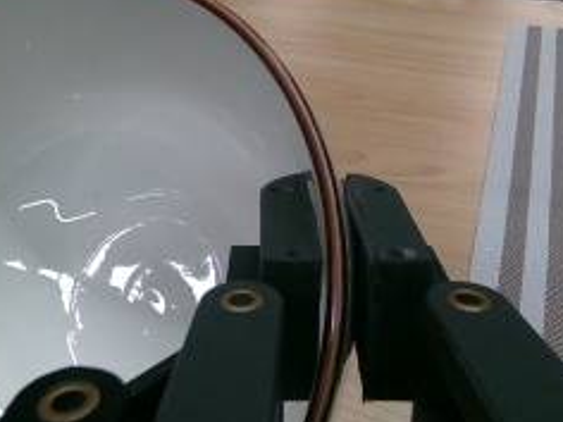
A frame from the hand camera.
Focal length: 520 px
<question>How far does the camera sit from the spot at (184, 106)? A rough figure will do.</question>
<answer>6 inches</answer>
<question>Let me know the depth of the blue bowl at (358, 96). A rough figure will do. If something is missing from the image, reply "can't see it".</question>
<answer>can't see it</answer>
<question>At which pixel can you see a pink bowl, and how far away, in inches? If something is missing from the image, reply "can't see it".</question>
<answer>can't see it</answer>
